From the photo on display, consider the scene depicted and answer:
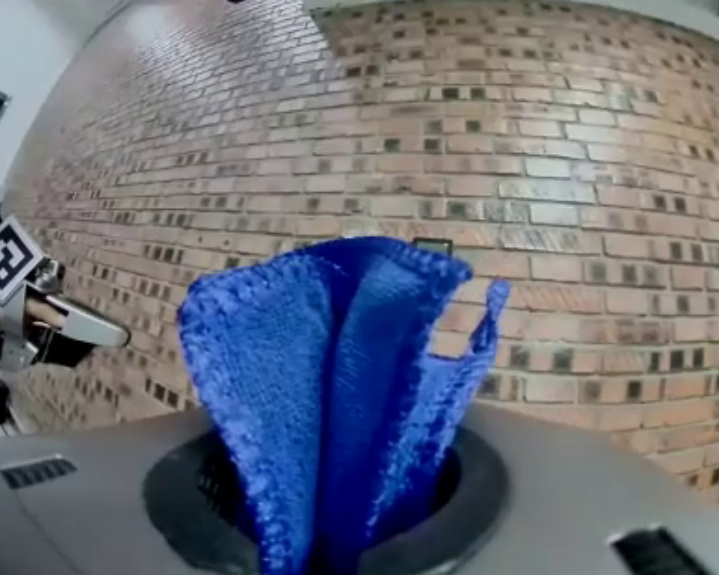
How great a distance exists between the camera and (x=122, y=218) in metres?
0.895

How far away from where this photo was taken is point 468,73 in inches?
25.34

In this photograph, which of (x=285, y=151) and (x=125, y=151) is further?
(x=125, y=151)

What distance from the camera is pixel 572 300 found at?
535 millimetres

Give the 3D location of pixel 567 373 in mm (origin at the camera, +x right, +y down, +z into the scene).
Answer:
(435, 192, 521)

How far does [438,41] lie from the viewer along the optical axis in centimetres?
67.6

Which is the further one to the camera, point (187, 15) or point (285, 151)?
point (187, 15)

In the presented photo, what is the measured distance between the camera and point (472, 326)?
1.904 ft

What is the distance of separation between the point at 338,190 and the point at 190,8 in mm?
1906

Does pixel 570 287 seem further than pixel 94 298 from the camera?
No

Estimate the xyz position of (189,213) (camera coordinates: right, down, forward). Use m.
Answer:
(-0.554, -0.229, 0.800)

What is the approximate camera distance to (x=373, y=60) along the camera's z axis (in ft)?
2.359

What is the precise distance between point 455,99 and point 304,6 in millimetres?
837

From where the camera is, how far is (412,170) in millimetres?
652

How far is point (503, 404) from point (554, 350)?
0.154 meters

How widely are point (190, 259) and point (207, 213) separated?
153 millimetres

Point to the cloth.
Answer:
(330, 391)

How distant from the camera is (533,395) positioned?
1.751 feet
